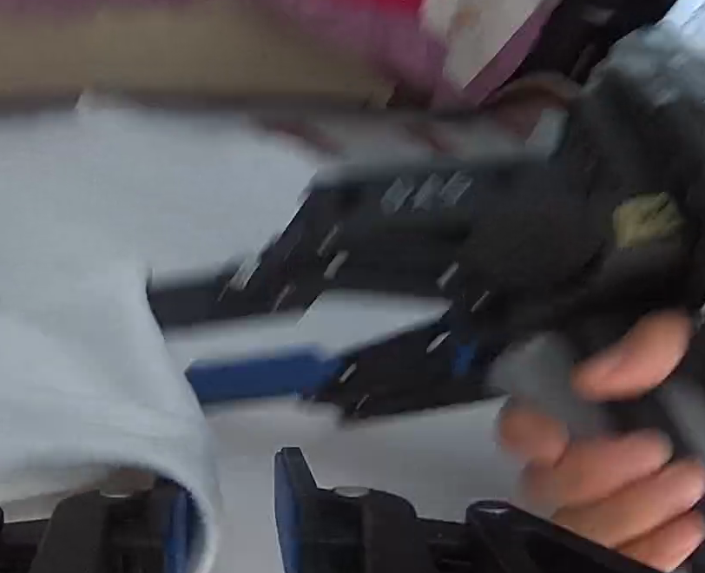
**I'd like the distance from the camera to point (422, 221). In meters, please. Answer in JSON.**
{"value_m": 0.173}

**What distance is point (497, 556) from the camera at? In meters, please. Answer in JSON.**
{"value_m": 0.082}

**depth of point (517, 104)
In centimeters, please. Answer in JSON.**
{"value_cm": 82.3}

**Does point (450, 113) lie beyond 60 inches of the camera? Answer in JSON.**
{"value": false}

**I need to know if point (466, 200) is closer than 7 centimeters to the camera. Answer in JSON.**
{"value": false}

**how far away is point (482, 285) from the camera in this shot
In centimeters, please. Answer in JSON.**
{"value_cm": 20.0}

